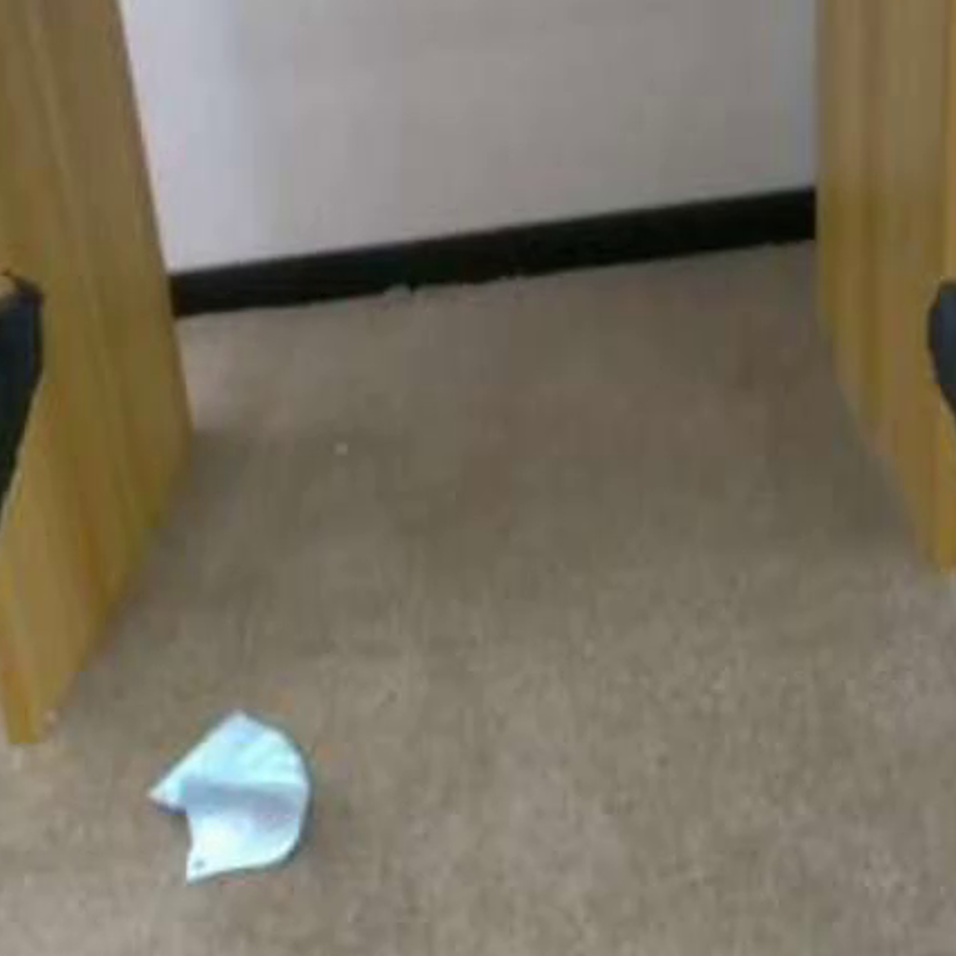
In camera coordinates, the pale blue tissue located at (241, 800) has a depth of 0.712 meters.
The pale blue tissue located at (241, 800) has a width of 0.084 meters.
